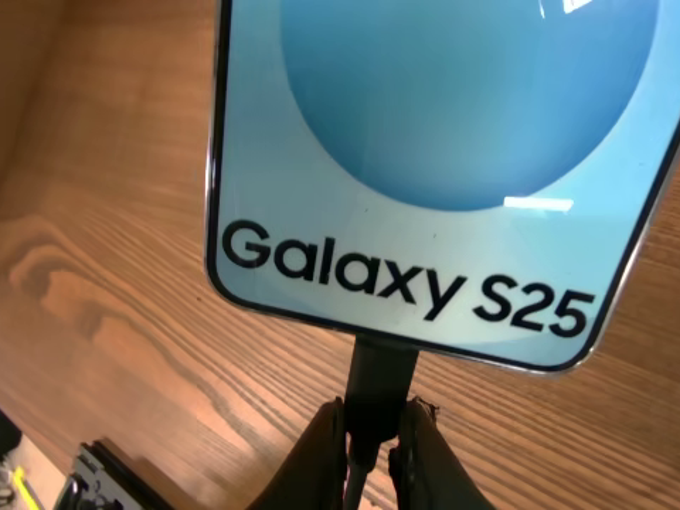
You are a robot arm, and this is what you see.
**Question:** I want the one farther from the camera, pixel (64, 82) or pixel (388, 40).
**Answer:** pixel (64, 82)

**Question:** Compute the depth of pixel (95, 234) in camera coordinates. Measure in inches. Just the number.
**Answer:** 22.4

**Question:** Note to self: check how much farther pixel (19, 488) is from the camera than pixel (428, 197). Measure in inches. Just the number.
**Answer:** 69.8

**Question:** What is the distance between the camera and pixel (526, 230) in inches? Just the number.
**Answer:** 2.7

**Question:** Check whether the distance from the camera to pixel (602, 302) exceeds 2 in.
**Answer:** yes

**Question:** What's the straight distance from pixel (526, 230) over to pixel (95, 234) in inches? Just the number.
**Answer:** 23.4

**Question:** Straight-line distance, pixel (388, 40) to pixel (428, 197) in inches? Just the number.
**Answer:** 0.9

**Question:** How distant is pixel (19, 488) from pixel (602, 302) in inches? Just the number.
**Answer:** 92.6

